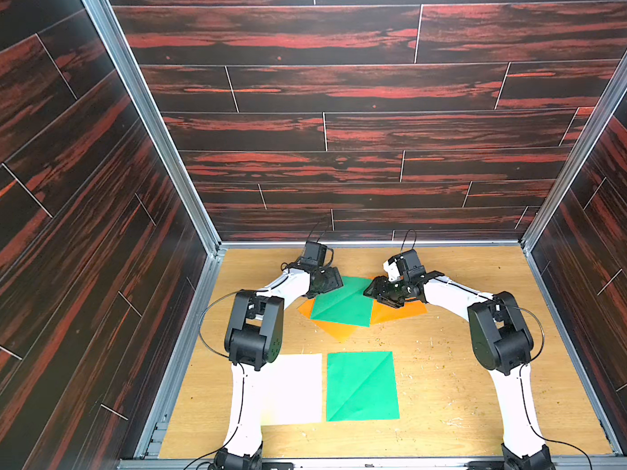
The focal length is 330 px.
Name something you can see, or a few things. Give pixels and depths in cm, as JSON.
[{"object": "aluminium left base rail", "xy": [150, 446], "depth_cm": 82.2}]
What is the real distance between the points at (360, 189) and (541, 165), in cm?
56.4
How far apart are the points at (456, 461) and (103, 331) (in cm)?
86.8
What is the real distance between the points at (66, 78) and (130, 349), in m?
0.591
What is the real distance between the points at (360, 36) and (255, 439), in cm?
89.7
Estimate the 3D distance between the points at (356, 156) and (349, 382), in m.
0.650
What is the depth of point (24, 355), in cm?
55.5
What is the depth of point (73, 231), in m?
0.651
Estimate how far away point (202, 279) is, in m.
1.189
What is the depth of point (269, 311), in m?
0.610
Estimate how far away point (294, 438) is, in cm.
82.0
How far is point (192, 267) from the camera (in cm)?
114.2
